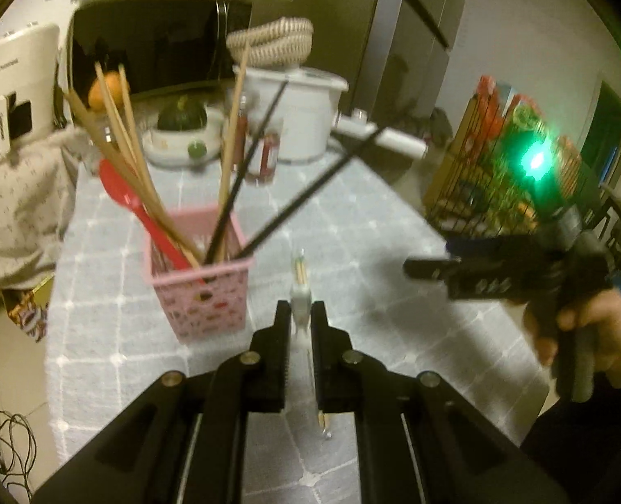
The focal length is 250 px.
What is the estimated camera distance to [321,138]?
46.8 centimetres

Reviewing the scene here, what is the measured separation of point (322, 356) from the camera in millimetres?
83

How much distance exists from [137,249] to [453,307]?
415mm

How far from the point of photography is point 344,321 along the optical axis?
0.26 metres

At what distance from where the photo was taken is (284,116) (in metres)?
0.39

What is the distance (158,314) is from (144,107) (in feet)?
1.62

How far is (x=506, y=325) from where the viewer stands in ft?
0.94

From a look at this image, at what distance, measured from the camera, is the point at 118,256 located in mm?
241

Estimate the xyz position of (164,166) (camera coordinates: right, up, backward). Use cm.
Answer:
(-26.4, 15.5, -38.2)

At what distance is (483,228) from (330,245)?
41.4cm

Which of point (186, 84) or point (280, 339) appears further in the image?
point (186, 84)

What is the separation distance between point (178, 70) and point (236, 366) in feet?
2.00

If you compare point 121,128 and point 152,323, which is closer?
point 121,128

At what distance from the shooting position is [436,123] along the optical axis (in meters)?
2.13

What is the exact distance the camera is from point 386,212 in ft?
1.40

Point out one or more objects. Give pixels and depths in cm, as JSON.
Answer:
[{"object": "pink utensil basket", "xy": [201, 283], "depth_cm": 15.6}]

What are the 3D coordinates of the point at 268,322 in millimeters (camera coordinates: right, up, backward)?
(-41, -69, -239)

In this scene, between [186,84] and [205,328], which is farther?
[186,84]
